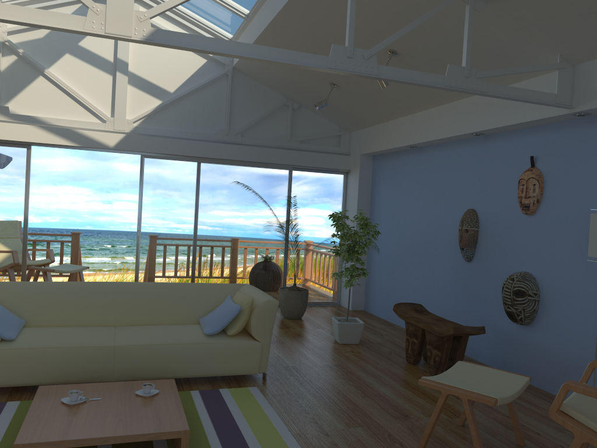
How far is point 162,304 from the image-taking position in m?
4.40

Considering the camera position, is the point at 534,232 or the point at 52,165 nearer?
the point at 534,232

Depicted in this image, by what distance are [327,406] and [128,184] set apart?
10.5 metres

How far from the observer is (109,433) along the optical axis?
2.53 meters

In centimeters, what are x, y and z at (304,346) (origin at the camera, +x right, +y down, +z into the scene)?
(6, 123, 519)

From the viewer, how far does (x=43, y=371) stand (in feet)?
11.5

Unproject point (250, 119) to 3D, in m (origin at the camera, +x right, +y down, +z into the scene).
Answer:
(-0.66, -1.44, 7.14)

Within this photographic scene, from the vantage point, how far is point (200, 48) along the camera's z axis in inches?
116

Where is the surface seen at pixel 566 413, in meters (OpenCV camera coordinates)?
(1.31, 0.92, 2.53)

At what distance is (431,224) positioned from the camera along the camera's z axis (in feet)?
19.3

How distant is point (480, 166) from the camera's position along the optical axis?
5.13 m

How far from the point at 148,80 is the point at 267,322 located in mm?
4085

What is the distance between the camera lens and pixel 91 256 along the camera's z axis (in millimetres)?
12659

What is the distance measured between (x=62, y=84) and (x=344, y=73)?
4.47 metres

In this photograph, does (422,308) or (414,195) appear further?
(414,195)

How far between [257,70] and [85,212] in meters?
7.65

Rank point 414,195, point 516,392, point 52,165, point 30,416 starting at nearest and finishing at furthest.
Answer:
1. point 30,416
2. point 516,392
3. point 414,195
4. point 52,165

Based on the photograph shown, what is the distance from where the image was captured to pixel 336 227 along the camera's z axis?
17.5ft

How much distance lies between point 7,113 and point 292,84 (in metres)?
3.46

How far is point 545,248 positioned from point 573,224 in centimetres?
33

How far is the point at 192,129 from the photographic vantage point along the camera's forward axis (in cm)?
689

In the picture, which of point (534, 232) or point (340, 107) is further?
point (340, 107)

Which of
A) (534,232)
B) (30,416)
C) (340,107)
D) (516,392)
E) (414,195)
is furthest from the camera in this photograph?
(340,107)
